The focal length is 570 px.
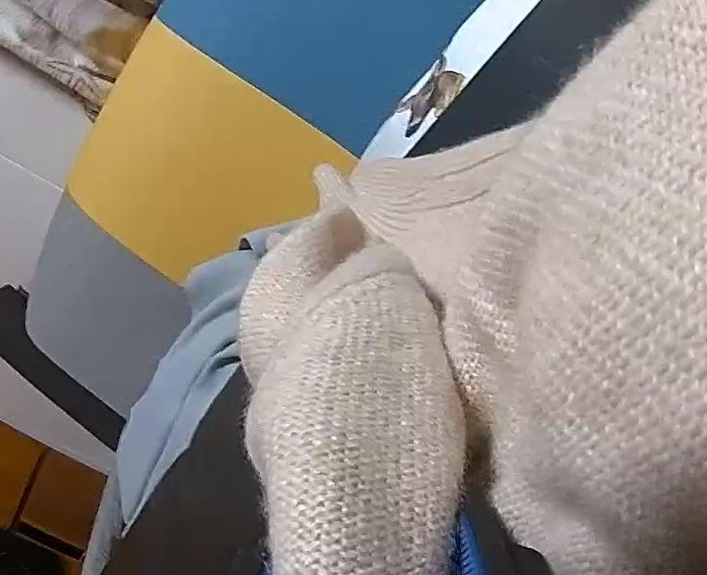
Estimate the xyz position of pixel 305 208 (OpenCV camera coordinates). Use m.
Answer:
(-0.085, -0.141, 1.015)

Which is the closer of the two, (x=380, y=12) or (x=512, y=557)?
(x=512, y=557)

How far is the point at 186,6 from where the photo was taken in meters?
0.917

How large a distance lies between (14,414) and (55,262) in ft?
2.318

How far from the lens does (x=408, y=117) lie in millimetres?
826

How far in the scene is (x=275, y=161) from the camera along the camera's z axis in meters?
0.992

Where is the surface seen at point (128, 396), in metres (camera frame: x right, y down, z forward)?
(-0.526, 0.245, 1.240)

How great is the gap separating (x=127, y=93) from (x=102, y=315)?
47.6cm

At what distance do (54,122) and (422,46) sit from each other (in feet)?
2.827

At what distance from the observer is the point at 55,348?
48.04 inches

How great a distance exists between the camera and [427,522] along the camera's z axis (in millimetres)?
99

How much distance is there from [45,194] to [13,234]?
0.151m

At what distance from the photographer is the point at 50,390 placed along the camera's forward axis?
127.8 cm

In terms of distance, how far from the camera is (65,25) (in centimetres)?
96.0

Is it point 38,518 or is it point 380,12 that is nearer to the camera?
point 380,12

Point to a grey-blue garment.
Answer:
(176,373)

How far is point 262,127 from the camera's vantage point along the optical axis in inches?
38.32

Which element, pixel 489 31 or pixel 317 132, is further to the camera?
pixel 317 132
